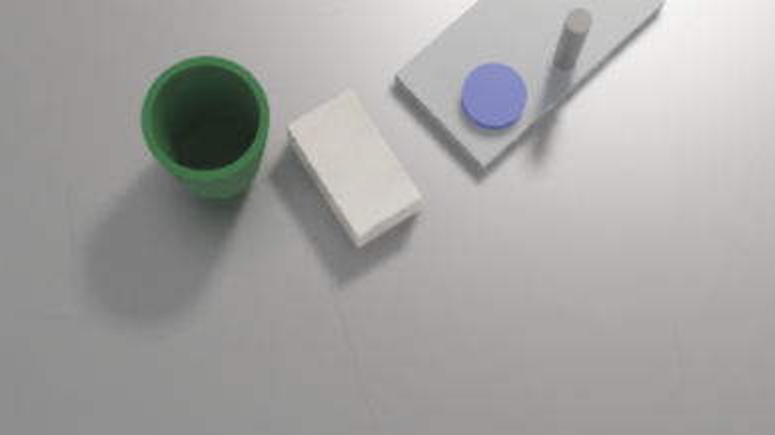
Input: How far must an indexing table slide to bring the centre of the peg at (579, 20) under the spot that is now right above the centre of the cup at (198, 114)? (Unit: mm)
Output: 184 millimeters
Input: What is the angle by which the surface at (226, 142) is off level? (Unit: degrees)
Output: 0°
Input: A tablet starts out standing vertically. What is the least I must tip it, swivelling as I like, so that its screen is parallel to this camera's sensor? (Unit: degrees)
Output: 78°
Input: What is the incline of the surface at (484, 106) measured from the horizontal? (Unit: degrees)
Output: 1°
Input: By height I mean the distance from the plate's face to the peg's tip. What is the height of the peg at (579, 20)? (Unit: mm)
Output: 64 millimeters
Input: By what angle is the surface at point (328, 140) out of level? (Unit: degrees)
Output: 0°
